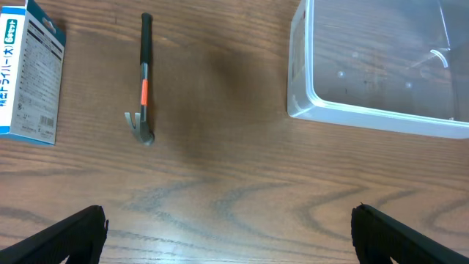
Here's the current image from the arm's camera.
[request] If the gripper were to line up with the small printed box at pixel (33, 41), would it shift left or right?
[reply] left
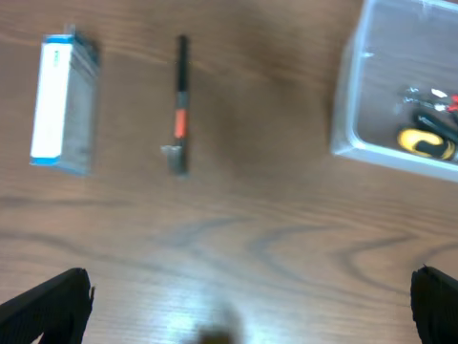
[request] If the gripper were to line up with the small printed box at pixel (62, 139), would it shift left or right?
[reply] left
